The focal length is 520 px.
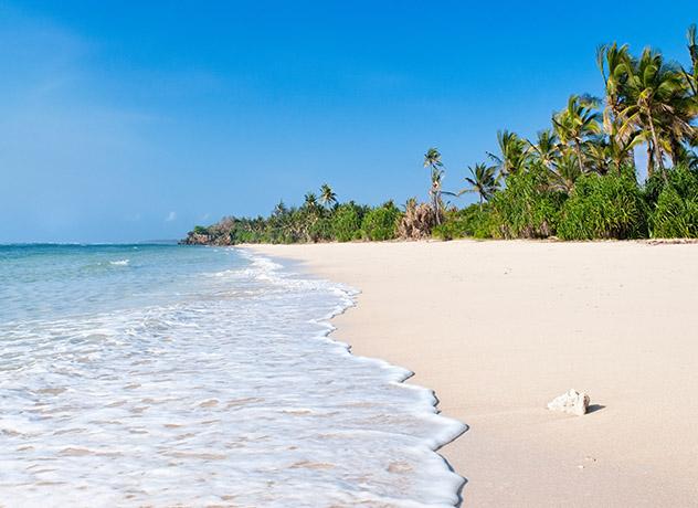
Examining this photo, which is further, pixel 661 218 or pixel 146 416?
pixel 661 218

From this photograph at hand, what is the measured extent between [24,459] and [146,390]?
136cm

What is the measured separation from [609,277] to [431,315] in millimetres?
5225

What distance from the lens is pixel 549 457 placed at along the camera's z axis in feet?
8.49

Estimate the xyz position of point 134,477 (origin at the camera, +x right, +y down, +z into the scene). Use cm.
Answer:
(-104, 108, 250)

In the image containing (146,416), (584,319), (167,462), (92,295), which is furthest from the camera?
(92,295)

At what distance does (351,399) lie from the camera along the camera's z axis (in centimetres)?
378

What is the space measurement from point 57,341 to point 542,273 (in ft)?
33.3

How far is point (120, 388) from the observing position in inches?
167

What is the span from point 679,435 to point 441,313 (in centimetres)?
473

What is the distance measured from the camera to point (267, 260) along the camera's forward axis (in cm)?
3700

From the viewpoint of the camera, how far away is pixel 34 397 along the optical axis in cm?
404

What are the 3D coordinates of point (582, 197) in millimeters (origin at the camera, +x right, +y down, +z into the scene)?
(13874, -3378, 30656)

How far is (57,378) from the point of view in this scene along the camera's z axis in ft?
15.1

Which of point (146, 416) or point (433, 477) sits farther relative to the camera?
point (146, 416)

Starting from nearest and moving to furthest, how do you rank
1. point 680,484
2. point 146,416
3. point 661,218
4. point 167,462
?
1. point 680,484
2. point 167,462
3. point 146,416
4. point 661,218

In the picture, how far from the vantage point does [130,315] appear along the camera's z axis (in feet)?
28.7

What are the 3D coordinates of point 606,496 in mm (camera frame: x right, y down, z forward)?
(1082, 1017, 2166)

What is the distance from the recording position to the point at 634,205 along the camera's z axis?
2736 cm

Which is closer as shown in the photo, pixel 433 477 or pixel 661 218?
pixel 433 477

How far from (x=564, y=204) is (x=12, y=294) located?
30.4 m

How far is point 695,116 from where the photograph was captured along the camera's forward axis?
93.7 feet

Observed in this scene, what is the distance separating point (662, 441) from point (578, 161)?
142 ft
